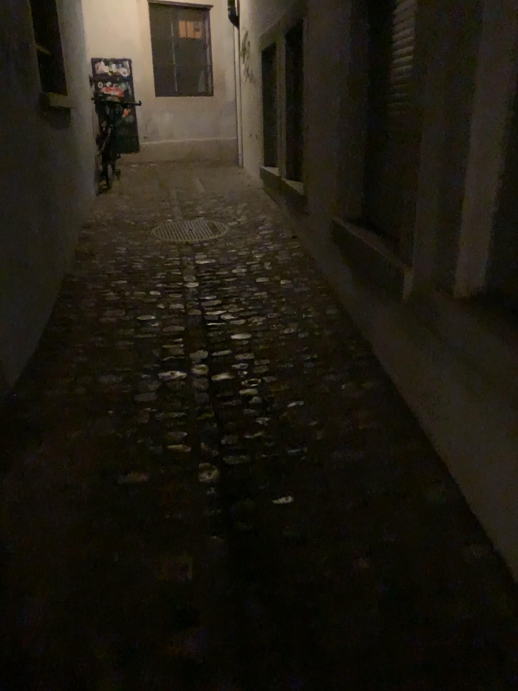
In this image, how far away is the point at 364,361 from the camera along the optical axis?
2631 millimetres

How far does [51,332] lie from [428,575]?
227cm

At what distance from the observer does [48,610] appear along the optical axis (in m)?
1.47

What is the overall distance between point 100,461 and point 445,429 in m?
1.20

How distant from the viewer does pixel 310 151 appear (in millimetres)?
3779

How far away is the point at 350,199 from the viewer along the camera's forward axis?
3.12 metres

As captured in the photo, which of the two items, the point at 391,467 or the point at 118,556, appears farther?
the point at 391,467

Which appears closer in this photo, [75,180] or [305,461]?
[305,461]

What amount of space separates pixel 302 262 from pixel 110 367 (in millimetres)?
1795

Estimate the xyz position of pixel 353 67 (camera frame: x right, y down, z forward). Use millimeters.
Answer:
(482, -1364, 2871)

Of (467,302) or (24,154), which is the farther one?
(24,154)

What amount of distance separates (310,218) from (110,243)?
167 centimetres

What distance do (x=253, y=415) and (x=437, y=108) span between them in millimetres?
1292

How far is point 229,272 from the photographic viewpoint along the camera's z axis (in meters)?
3.88

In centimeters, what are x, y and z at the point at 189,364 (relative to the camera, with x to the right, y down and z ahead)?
(-33, 13, 271)

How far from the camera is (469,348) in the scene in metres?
1.61

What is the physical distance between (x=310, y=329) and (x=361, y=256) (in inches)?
18.3

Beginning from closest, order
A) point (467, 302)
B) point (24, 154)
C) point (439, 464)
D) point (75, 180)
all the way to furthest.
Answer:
point (467, 302), point (439, 464), point (24, 154), point (75, 180)

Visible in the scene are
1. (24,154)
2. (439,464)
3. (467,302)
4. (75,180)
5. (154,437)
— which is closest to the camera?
(467,302)

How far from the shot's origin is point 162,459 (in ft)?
6.76

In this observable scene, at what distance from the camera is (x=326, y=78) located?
3.21 meters

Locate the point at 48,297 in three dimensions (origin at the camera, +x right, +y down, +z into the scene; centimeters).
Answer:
(-114, -22, 311)

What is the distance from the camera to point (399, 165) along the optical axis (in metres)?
2.27
